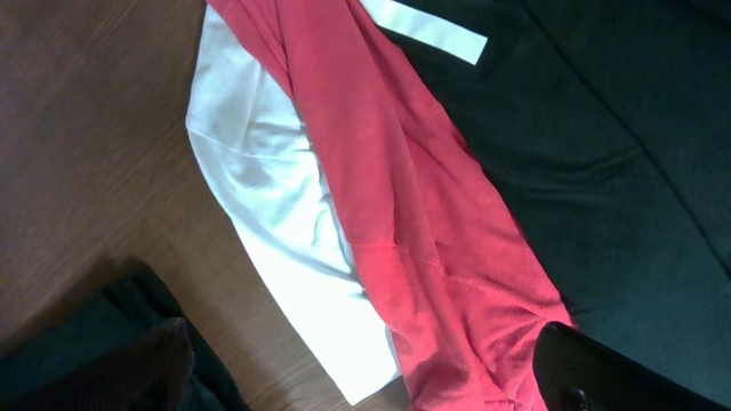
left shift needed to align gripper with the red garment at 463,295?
no

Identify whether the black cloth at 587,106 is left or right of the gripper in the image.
Right for the black cloth at 587,106.

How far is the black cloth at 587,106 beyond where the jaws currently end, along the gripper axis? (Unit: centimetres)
Looks like 13.0 centimeters.

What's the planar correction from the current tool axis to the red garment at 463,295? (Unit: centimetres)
It's 6.1 centimeters to the right and 7.3 centimeters down in the gripper's frame.

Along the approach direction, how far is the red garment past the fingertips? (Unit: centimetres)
The red garment: 11.1 centimeters.

